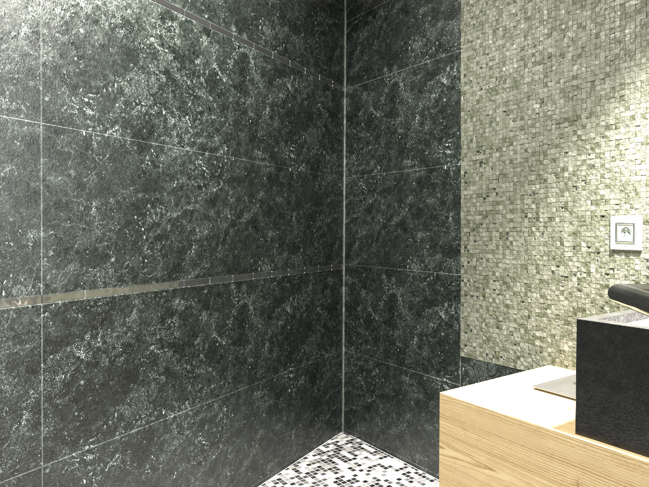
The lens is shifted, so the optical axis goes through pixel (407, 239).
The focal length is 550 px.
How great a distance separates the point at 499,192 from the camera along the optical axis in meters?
2.55

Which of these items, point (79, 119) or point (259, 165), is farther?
point (259, 165)

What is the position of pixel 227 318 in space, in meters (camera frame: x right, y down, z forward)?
(-0.83, 0.37, 2.56)

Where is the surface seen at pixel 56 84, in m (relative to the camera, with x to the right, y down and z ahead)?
(-1.14, -0.51, 1.80)

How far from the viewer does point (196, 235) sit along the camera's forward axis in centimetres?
237

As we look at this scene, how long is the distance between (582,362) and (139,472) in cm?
172

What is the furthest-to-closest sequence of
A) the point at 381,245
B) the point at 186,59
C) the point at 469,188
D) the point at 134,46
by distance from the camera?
the point at 381,245, the point at 469,188, the point at 186,59, the point at 134,46

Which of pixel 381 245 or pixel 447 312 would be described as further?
pixel 381 245

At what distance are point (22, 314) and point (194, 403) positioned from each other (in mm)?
859

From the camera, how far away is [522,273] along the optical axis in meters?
2.45

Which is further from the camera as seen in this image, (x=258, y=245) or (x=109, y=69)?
(x=258, y=245)

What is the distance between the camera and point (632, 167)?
6.76 feet

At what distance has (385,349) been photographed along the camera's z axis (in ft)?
10.6

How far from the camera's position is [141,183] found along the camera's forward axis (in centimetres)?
211

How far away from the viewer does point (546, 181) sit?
2358 millimetres

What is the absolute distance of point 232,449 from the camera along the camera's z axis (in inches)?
102

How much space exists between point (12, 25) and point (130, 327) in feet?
3.50

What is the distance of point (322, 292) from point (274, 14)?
1.55 meters

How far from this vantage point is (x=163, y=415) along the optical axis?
87.5 inches

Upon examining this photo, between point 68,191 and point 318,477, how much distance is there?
1871 millimetres

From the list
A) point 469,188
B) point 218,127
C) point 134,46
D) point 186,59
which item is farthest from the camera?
point 469,188

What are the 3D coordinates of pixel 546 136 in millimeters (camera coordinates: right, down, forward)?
(591, -438, 2351)

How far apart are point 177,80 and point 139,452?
58.0 inches
